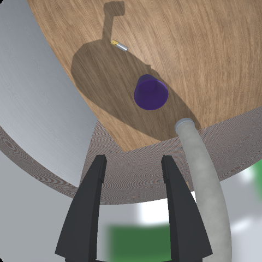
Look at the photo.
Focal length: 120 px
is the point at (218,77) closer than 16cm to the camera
Nope
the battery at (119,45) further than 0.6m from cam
Nope
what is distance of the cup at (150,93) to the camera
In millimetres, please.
351
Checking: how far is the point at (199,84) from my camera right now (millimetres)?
334
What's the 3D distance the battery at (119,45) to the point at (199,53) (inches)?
9.8
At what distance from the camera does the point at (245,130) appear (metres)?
1.374
